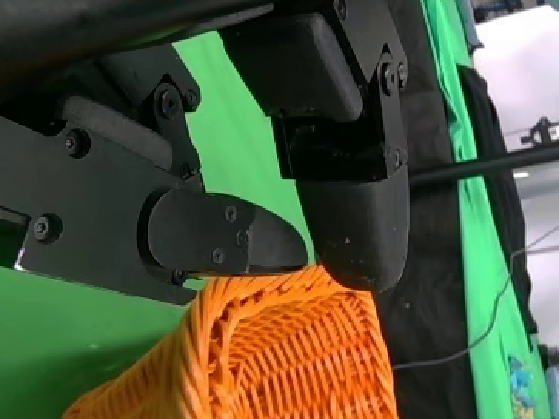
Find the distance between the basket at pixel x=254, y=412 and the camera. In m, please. ~0.339 meters
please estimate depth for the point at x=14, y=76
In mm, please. ~62 millimeters
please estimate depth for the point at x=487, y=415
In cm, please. ~78.2 centimeters
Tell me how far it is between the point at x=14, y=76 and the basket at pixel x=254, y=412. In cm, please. ~30.3 centimeters
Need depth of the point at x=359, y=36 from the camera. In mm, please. ~113 millimeters
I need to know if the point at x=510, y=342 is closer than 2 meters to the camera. yep
